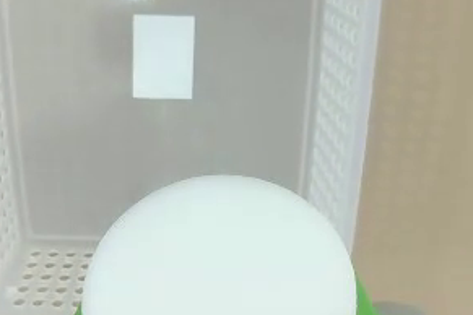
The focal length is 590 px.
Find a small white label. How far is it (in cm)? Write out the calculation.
Position in the image: (164, 54)
Edges: (163, 15), (163, 99)
Apparent span = 99 - 15 = 84 px
Physical span ~ 5.0 cm
Distance = focal length * physical span / apparent span = 590 * 5.0 / 84 = 35.1 cm
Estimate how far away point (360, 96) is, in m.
0.277
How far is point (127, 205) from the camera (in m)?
0.376
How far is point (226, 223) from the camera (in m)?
0.121
